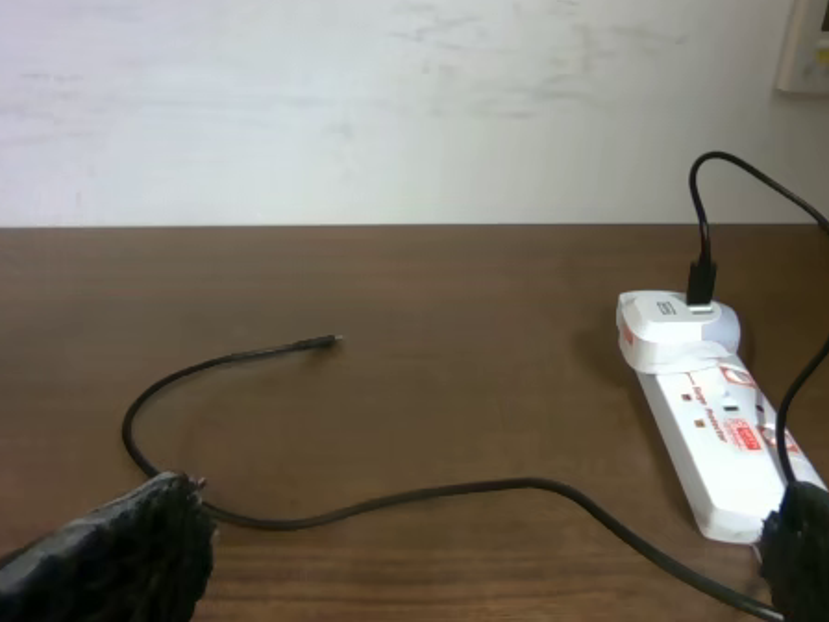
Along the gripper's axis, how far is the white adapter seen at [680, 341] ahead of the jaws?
243 millimeters
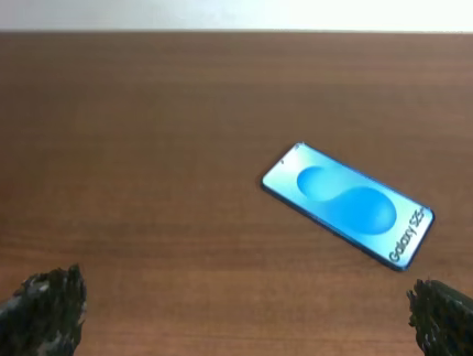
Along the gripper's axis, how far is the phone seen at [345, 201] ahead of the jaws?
230 millimeters
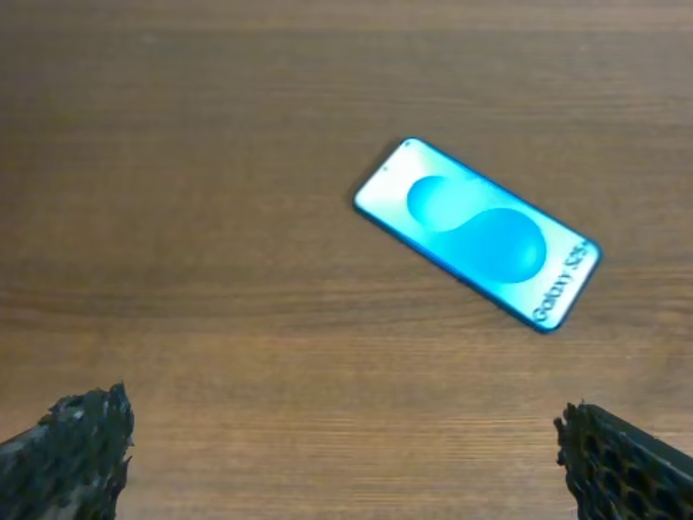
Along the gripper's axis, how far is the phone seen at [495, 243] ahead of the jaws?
215 millimeters
